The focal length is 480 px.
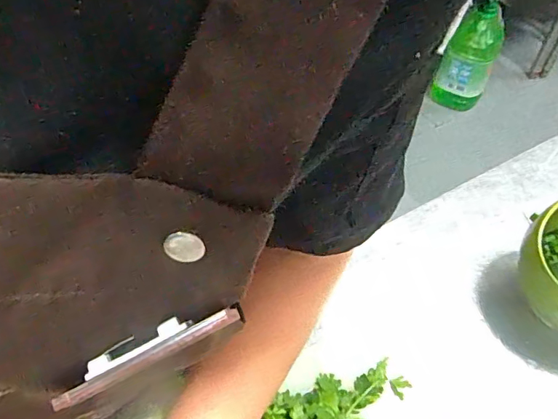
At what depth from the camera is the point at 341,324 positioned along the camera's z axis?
553 mm

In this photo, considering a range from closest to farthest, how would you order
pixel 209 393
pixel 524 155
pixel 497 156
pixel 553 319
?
pixel 209 393 < pixel 553 319 < pixel 524 155 < pixel 497 156

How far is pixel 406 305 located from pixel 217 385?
0.955ft

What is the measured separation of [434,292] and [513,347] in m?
0.093

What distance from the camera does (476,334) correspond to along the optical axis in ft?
1.597

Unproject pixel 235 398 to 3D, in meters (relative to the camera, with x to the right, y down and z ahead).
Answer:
(-0.028, 0.123, 0.303)

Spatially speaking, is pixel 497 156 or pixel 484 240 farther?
pixel 497 156

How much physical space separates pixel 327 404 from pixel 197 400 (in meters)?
0.129

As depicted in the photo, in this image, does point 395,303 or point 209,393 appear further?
point 395,303

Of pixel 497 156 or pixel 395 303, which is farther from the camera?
pixel 497 156

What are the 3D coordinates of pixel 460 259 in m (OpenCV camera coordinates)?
(0.200, 0.057, 0.525)

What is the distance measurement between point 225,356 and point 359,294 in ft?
0.929

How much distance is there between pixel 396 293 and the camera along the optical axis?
0.532 meters

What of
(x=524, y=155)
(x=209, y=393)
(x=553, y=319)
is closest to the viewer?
(x=209, y=393)

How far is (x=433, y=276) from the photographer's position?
520 mm

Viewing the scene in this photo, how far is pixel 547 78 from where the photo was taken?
6.479 feet

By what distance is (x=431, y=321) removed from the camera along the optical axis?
51.3cm

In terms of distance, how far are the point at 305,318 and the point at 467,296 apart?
278 millimetres

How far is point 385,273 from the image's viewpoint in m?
0.537

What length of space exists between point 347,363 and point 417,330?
89mm

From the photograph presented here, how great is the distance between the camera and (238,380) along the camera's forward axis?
300 mm

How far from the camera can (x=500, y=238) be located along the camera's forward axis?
54.5cm

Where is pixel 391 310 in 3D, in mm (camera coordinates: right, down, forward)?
(127, 115, 536)
